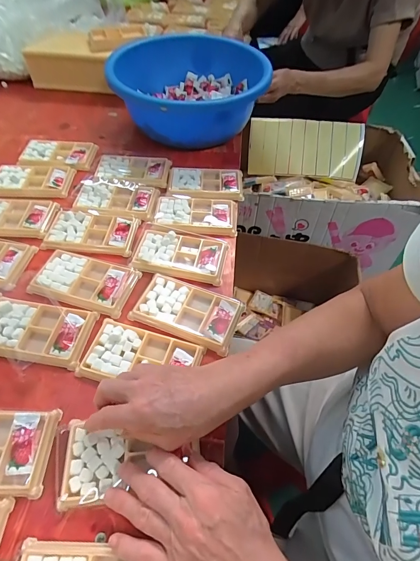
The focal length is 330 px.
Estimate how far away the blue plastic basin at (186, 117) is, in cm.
69.5
